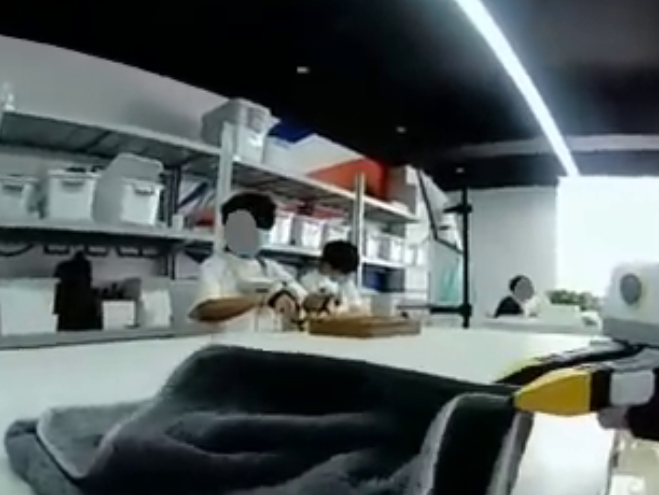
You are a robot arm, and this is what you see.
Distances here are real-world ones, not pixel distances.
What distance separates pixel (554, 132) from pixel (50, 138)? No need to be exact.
The distance is about 4.1 m.
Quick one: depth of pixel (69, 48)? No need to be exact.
2.6 m from the camera.
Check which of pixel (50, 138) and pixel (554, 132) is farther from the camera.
Farther: pixel (554, 132)
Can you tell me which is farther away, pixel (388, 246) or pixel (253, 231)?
Pixel (388, 246) is farther.
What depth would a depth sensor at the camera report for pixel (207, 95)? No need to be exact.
Depth: 3.6 m.
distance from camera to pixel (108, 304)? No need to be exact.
Close to 2.5 m.
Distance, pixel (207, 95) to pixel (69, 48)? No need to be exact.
I'd say 1.3 m.
